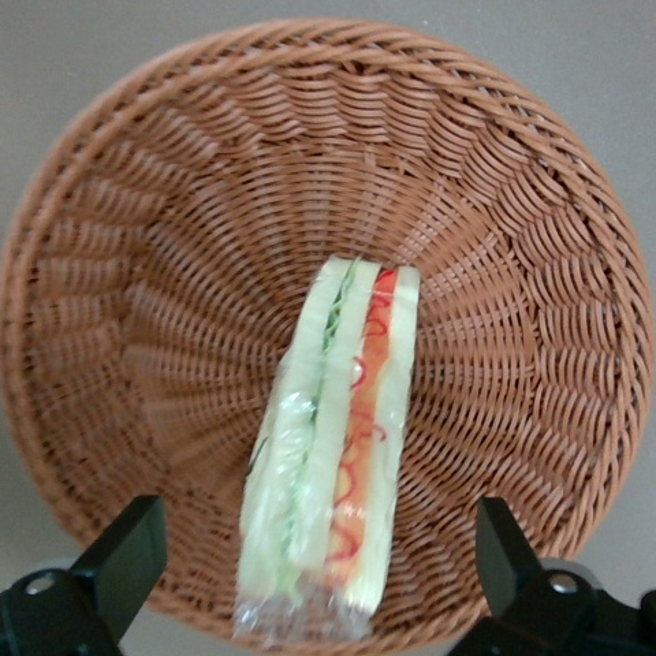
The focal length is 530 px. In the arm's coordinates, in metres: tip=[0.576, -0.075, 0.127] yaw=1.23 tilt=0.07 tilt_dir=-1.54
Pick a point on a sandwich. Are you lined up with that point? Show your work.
Sandwich: pixel (335, 453)
Going straight down, the gripper lands at: (334, 467)
Gap right in the image ≈ 0.000 m
Gap up in the image ≈ 0.003 m
Image right, in the arm's axes = (cos(yaw), sin(yaw)) = (cos(1.23), sin(1.23)) = (0.334, 0.942)
Image up, in the arm's axes = (-sin(yaw), cos(yaw)) = (-0.942, 0.334)
Move = gap right × image right + gap up × image up = 0.000 × (0.334, 0.942) + 0.003 × (-0.942, 0.334) = (-0.003, 0.001) m
Target = tip + move = (0.576, -0.075) + (-0.003, 0.001) = (0.573, -0.074) m
Distance to move = √((-0.003)² + 0.001²) = 0.003 m
Lined up (within 0.02 m)? 0.003 < 0.02, so yes
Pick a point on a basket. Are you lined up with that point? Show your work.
Basket: pixel (130, 274)
Going straight down, the gripper lands at: (334, 467)
Gap right in the image ≈ -0.116 m
Gap up in the image ≈ 0.063 m
Image right, in the arm's axes = (cos(yaw), sin(yaw)) = (cos(1.23), sin(1.23)) = (0.334, 0.942)
Image up, in the arm's axes = (-sin(yaw), cos(yaw)) = (-0.942, 0.334)
Move = gap right × image right + gap up × image up = -0.116 × (0.334, 0.942) + 0.063 × (-0.942, 0.334) = (-0.098, -0.088) m
Target = tip + move = (0.576, -0.075) + (-0.098, -0.088) = (0.478, -0.163) m
Distance to move = √((-0.098)² + (-0.088)²) = 0.132 m
Lined up (within 0.02 m)? 0.132 ≥ 0.02, so no
